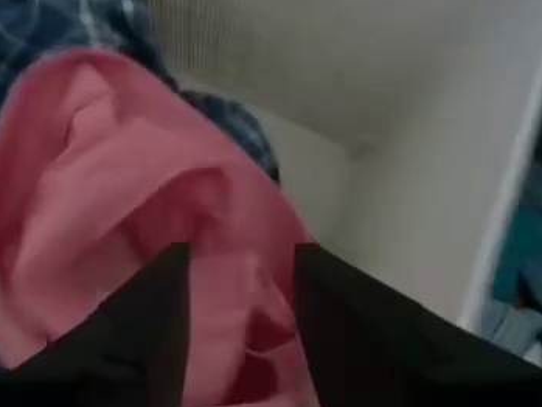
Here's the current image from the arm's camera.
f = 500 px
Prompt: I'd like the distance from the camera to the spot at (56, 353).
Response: Approx. 5.9 centimetres.

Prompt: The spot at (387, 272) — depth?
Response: Approx. 23.7 centimetres.

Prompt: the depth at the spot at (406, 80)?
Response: Approx. 31.1 centimetres.

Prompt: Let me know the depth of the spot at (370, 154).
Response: Approx. 36.9 centimetres.

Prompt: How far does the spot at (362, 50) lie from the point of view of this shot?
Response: Approx. 30.6 centimetres.

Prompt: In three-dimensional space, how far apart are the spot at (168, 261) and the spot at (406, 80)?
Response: Approx. 25.5 centimetres.

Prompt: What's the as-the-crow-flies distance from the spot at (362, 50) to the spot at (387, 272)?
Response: Approx. 14.0 centimetres.

